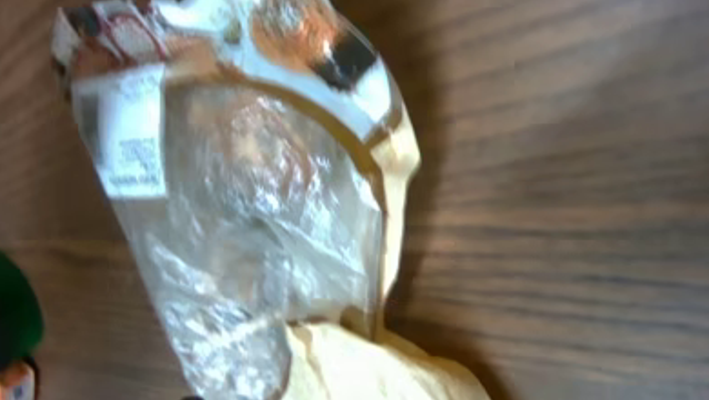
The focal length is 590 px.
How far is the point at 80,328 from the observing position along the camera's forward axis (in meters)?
0.330

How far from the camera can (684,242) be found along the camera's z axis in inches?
5.63

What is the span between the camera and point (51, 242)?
317 mm

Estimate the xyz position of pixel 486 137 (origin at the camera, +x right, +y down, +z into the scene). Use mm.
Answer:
(37, -18, 164)

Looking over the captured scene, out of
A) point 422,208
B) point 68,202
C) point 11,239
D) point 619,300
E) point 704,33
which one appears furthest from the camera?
point 11,239

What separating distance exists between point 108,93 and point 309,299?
89 mm

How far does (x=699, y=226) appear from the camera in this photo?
0.459 ft

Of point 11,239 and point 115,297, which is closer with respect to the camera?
point 115,297

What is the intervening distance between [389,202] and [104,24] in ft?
0.354

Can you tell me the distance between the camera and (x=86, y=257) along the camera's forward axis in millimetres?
303

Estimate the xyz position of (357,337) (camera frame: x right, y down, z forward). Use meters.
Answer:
(0.001, 0.042, 0.178)

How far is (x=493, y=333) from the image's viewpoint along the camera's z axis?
18.3cm

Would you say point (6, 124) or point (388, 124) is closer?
point (388, 124)

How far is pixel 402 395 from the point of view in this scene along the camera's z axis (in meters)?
0.176

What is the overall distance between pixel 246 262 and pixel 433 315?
6.3cm

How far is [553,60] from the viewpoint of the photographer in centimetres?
14.8

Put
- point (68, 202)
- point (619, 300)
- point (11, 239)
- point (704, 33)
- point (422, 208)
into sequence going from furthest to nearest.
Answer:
1. point (11, 239)
2. point (68, 202)
3. point (422, 208)
4. point (619, 300)
5. point (704, 33)

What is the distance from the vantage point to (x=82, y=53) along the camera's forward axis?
0.644 feet

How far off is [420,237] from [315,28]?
7.2cm

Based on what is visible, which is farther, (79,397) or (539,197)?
(79,397)

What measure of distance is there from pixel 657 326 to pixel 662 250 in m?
0.022

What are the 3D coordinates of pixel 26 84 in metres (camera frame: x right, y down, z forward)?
(-0.152, -0.053, 0.285)

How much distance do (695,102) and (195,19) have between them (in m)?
0.134
